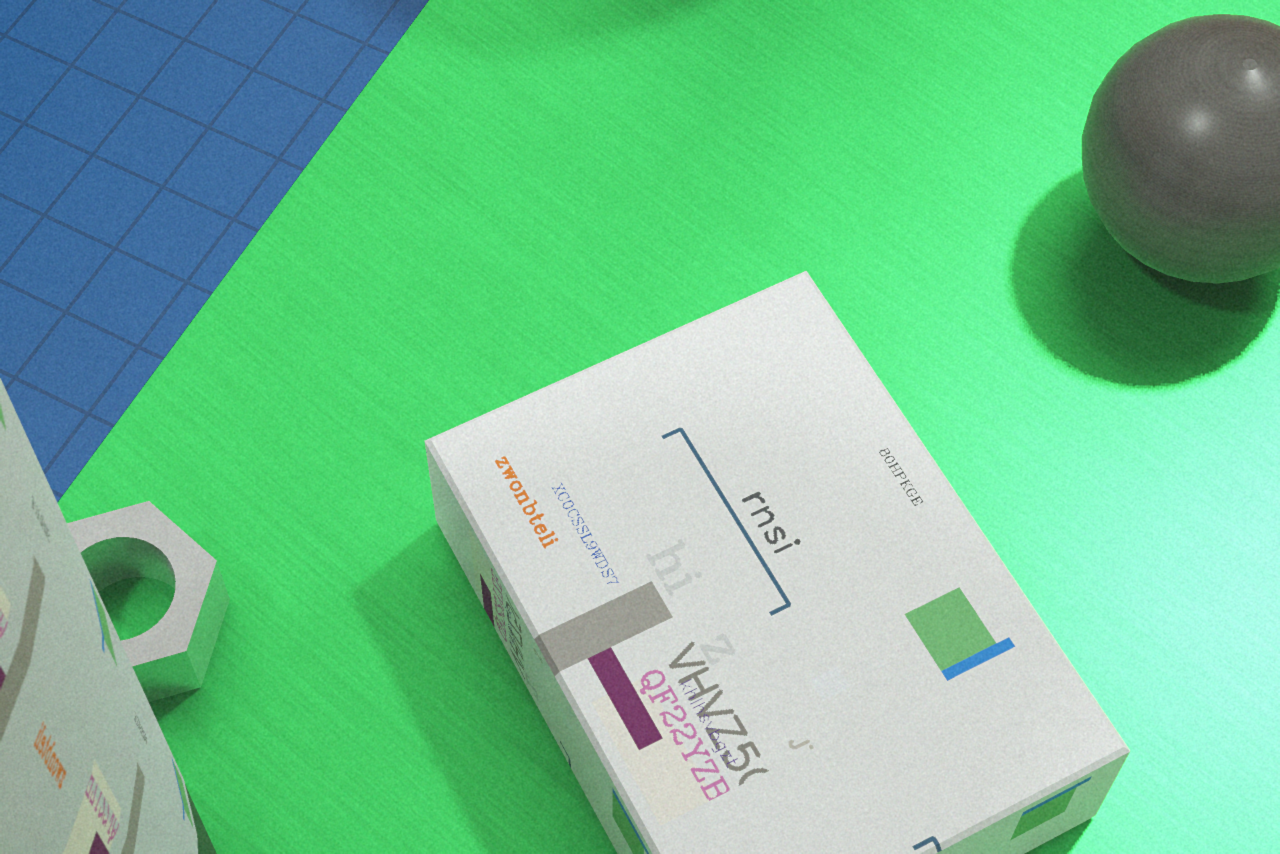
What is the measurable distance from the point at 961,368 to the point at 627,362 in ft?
0.205

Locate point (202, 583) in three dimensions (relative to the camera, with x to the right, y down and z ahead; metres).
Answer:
(-0.064, 0.023, 0.331)

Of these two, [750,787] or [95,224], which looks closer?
[750,787]

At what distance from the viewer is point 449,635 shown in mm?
342

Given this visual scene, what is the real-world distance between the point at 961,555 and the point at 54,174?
17.0 centimetres

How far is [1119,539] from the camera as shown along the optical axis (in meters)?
0.352

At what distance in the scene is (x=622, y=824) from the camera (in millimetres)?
311

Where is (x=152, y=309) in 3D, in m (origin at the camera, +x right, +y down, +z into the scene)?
(-0.080, -0.019, 0.370)

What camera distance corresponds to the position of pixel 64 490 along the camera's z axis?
1.160ft

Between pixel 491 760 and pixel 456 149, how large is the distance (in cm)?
11.1

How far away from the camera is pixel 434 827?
327mm

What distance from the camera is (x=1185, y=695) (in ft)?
1.112

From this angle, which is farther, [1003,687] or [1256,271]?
[1256,271]

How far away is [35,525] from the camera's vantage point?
20.3cm

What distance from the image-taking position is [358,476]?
356mm

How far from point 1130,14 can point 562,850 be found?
0.605 feet

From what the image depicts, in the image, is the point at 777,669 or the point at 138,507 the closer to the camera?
the point at 777,669

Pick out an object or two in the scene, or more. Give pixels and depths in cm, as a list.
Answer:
- ball [1191,149]: 34.3 cm
